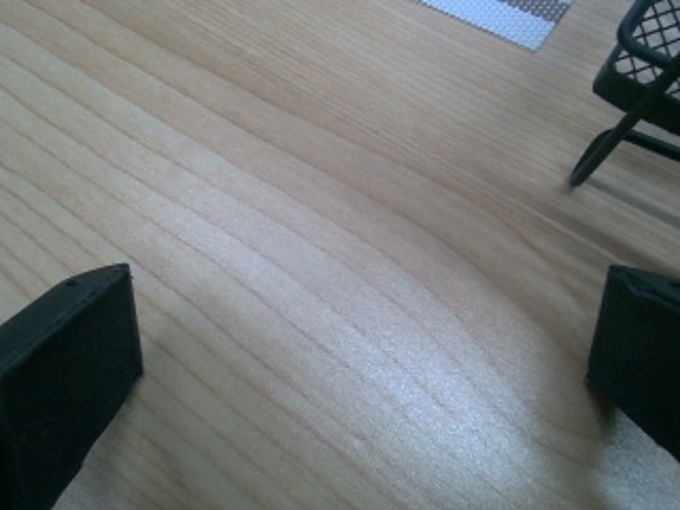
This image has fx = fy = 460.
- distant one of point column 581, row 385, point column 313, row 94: Point column 313, row 94.
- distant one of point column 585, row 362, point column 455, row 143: Point column 455, row 143.
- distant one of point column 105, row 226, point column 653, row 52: Point column 105, row 226.
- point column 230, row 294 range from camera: 10.3 cm.
